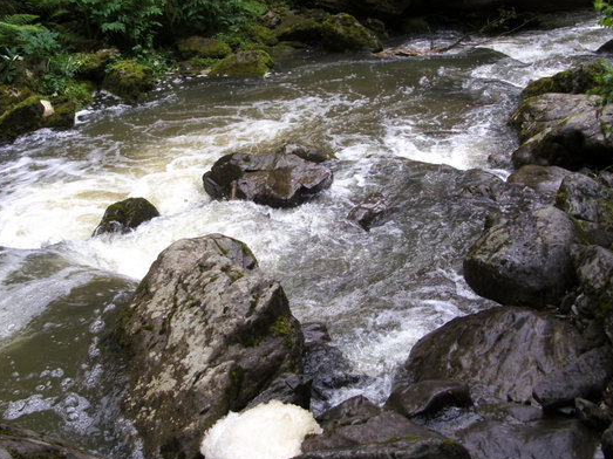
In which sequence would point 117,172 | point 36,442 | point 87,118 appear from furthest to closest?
1. point 87,118
2. point 117,172
3. point 36,442

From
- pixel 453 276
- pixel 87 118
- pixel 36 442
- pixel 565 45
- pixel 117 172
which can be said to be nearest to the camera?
pixel 36 442

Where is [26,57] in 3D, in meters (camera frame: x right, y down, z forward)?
(-6.24, -3.83, 11.32)

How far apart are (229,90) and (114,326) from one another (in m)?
8.23

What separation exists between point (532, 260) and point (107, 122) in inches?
340

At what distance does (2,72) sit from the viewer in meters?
10.8

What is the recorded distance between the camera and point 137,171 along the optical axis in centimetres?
830

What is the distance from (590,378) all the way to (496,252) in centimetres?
158

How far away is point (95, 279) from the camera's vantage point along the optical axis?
215 inches

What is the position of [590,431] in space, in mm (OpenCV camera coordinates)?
(1652, 1182, 3193)

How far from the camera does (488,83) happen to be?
36.0 feet

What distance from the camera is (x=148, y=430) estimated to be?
3610 millimetres

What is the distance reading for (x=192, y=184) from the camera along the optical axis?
309 inches

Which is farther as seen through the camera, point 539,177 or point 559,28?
point 559,28

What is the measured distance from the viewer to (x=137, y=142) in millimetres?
9361

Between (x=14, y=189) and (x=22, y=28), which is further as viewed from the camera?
(x=22, y=28)

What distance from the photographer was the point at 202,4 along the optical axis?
1462 centimetres

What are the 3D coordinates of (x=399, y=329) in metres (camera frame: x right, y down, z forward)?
(0.81, 0.88, 4.68)

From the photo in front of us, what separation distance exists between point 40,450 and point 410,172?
6426 millimetres

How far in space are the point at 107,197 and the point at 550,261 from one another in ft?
19.3

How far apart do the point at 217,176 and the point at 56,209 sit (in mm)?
2340

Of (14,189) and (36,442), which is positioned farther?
(14,189)

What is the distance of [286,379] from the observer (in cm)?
380
